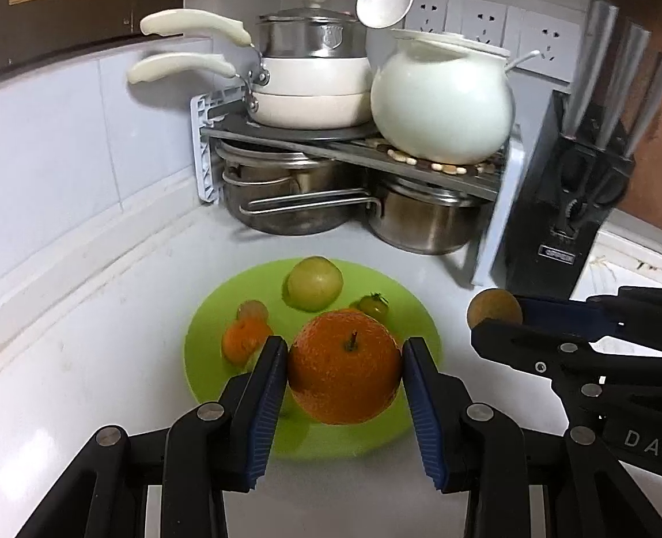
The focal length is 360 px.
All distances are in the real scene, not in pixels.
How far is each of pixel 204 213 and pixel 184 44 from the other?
24.6 centimetres

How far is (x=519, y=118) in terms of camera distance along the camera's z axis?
42.8cm

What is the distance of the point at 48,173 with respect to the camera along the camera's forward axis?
282 millimetres

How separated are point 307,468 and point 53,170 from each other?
38.1 cm

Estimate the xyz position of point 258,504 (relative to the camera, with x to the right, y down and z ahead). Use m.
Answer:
(-0.050, 0.159, 0.197)

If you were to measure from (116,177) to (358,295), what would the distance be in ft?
1.069

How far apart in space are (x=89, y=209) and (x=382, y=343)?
400mm

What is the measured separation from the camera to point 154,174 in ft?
1.397

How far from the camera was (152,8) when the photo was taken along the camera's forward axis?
1.154 feet

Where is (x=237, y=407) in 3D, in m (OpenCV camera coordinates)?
(-0.024, 0.035, 0.082)

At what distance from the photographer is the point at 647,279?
0.410m

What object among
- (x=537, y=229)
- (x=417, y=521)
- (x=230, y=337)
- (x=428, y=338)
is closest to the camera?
(x=417, y=521)

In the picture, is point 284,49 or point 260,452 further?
point 284,49

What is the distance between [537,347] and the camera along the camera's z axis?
11.8cm

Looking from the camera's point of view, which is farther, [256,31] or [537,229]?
[256,31]

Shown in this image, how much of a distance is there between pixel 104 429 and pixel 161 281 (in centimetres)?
33.6

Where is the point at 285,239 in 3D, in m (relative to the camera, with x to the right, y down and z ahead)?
(-0.058, -0.038, 0.448)

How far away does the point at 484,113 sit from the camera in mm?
283

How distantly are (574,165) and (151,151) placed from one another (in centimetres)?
48.5

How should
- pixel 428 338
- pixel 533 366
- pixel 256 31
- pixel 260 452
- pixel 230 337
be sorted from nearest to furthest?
1. pixel 260 452
2. pixel 533 366
3. pixel 230 337
4. pixel 428 338
5. pixel 256 31

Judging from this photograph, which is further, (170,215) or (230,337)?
(170,215)

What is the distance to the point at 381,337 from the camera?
11.4cm

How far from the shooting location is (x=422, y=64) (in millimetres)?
275
